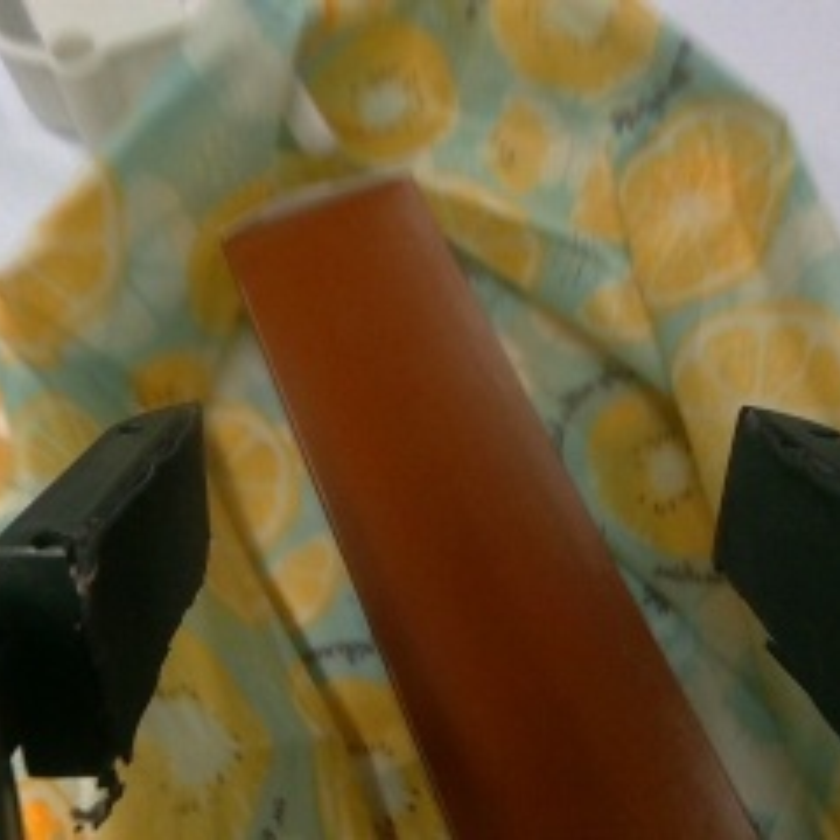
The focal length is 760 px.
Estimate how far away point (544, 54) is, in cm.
20.3
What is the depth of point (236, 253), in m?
0.173
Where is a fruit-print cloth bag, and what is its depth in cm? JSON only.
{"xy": [684, 299], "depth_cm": 18.1}
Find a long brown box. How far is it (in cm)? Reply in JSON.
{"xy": [561, 743], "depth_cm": 13.3}
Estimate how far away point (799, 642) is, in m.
0.083
